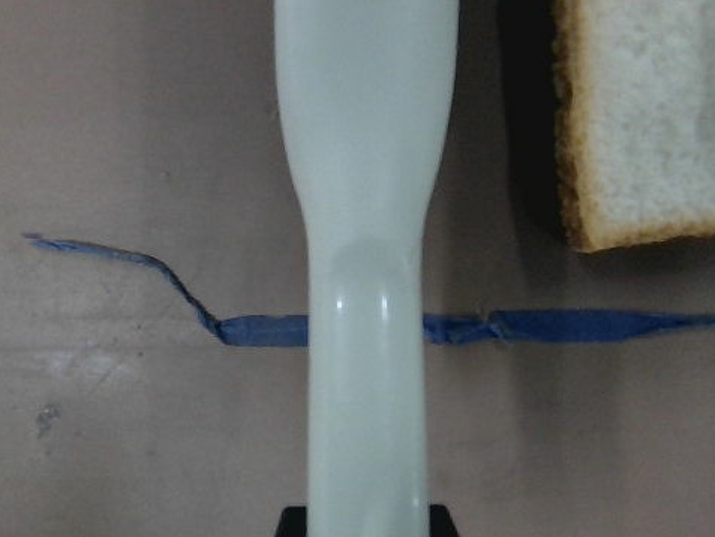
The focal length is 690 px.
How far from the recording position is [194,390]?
221 mm

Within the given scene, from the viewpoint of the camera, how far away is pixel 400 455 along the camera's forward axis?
0.446 ft

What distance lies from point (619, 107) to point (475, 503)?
12.3 centimetres

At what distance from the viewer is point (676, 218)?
0.188 m

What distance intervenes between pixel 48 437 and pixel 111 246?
69 mm

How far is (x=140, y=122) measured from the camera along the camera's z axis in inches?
8.44

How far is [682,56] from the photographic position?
0.607ft

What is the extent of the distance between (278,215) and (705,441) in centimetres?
14.4

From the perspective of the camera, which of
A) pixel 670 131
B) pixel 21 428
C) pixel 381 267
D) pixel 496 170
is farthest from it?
pixel 21 428

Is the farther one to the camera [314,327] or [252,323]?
[252,323]

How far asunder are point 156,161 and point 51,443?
0.102 meters

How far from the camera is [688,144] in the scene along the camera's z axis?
187 mm

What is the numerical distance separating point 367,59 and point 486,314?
94 mm

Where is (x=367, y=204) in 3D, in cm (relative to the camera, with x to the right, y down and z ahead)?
(0.2, -1.3, 14.4)

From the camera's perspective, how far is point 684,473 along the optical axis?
0.690 ft

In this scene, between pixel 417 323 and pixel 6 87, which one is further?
pixel 6 87

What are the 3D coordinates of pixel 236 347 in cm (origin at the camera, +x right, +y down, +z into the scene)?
(-3.9, 2.5, 21.9)

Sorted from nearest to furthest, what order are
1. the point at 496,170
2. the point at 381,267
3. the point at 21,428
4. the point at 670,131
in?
the point at 381,267
the point at 670,131
the point at 496,170
the point at 21,428

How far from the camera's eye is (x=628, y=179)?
18.8 centimetres

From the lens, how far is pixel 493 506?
21.6 centimetres

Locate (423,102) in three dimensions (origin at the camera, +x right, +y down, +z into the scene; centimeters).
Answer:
(1.4, -3.5, 14.9)

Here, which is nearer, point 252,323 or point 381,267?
point 381,267

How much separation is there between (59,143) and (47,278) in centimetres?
4.4
